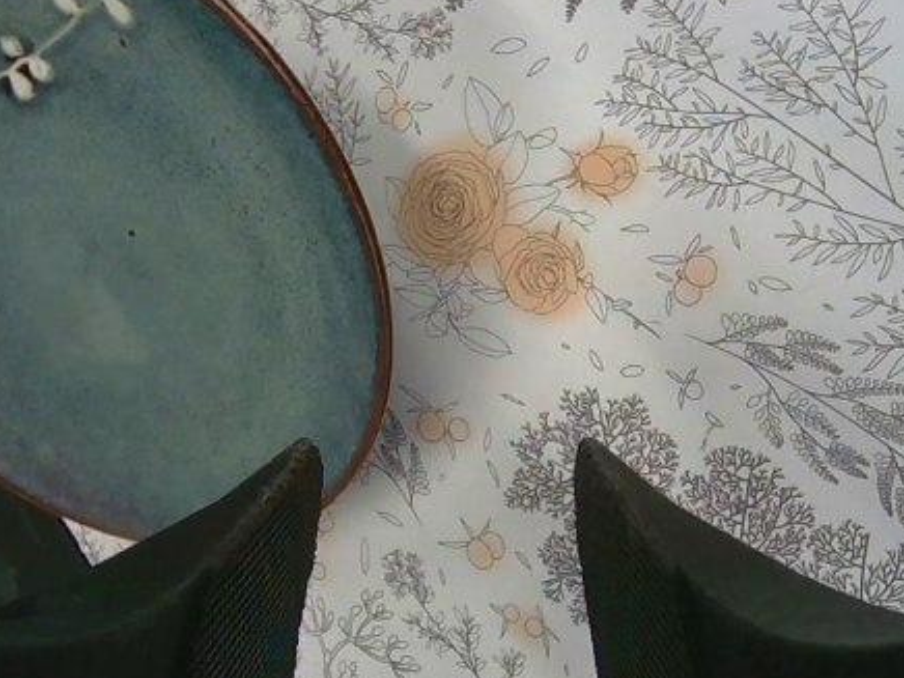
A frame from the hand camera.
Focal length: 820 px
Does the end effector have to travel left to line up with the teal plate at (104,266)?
Yep
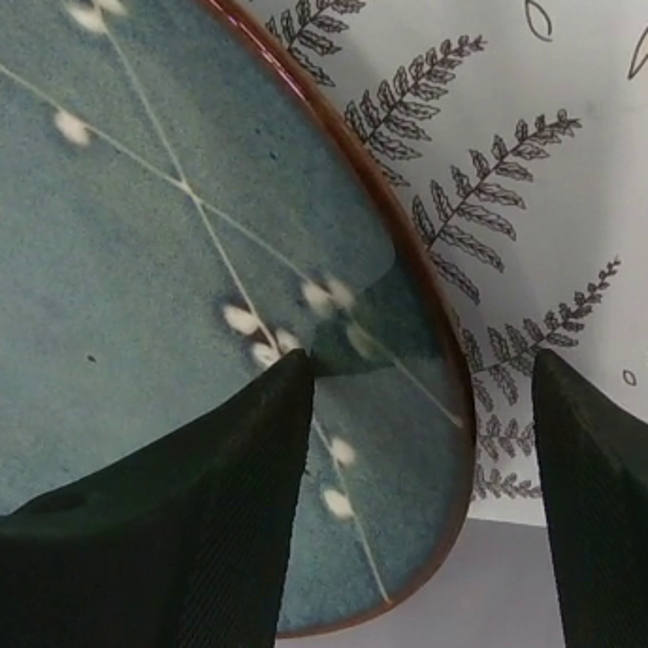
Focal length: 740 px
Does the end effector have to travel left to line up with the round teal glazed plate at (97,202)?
Yep
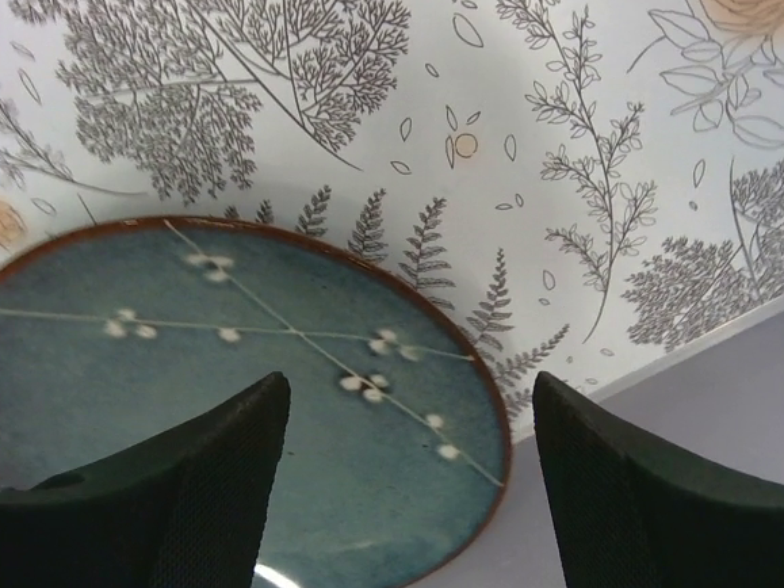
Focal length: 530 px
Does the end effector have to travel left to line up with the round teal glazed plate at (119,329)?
Yep
